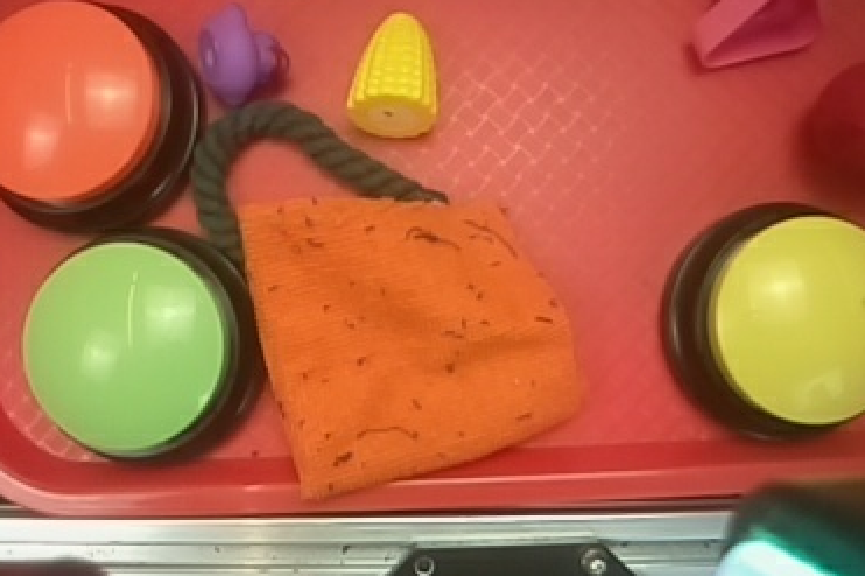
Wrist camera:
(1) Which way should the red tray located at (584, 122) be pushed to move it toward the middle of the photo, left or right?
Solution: Left
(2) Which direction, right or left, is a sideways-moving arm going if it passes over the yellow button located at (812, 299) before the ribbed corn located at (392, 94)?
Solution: Left
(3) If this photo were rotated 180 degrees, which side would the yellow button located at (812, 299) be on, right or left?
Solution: Left
